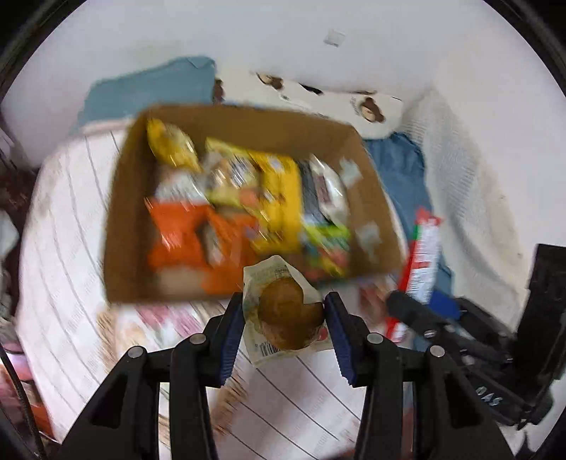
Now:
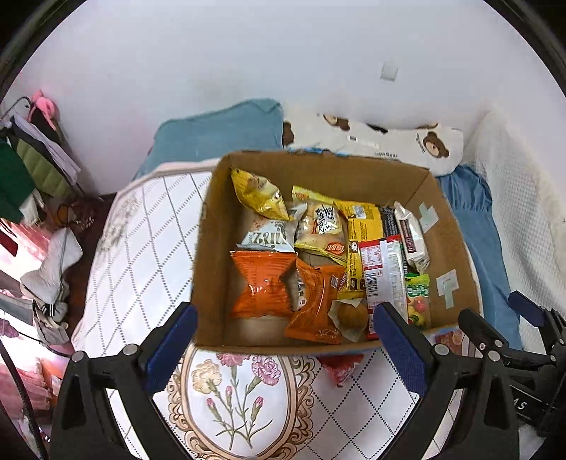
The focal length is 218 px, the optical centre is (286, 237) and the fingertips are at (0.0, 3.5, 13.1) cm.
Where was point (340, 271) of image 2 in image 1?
[255, 223]
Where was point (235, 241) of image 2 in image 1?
[150, 195]
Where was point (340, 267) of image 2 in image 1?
[255, 219]
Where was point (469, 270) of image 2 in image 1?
[391, 224]
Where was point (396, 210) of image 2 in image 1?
[313, 163]
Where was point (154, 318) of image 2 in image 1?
[79, 286]
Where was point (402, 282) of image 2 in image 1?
[317, 233]
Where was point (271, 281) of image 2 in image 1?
[185, 233]
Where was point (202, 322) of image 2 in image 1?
[116, 279]
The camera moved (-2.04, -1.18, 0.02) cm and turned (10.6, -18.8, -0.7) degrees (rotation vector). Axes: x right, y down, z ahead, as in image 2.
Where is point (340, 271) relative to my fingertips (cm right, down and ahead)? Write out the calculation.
In image 1: (255, 223)
Lens distortion: too large to triangulate
Depth ≈ 29.0 cm
Right of the camera ≈ 7.4 cm
Down from the camera ≈ 4.6 cm
From the fingertips = (right, down, depth) − fingertips = (7.4, 4.6, 29.0) − (0.0, 3.5, 13.1) = (7.4, 1.1, 15.9) cm
Between the fingers? no
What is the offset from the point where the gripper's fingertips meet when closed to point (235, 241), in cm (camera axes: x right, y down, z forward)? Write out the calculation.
In image 1: (150, 195)
Lens distortion: too large to triangulate
Depth ≈ 32.1 cm
Right of the camera = (x − centre x) × depth ÷ focal length = (235 − 286) × 32.1 ÷ 218 = -7.5 cm
Down from the camera = (y − centre y) × depth ÷ focal length = (241 − 237) × 32.1 ÷ 218 = 0.6 cm
From the fingertips = (right, down, depth) − fingertips = (-7.5, 0.6, 32.1) − (0.0, 3.5, 13.1) = (-7.5, -2.9, 19.0) cm
Between the fingers? no
